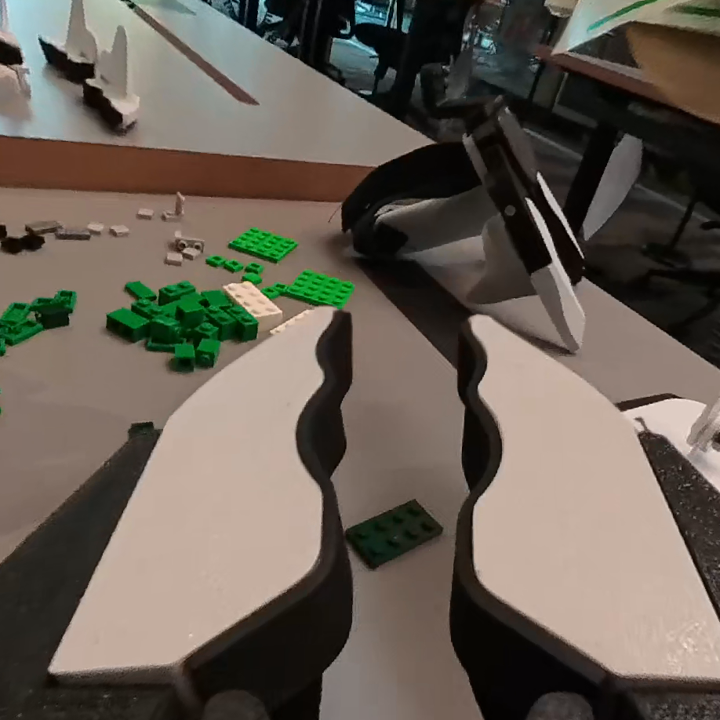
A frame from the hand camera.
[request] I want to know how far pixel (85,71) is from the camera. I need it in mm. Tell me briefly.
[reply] About 504 millimeters.
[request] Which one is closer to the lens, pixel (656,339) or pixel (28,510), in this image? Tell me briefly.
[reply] pixel (28,510)
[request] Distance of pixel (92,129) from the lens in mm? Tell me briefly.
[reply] Close to 423 millimeters.
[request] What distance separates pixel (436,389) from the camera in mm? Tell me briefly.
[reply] Roughly 303 millimeters.
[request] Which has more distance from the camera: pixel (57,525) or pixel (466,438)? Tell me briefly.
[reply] Pixel (466,438).
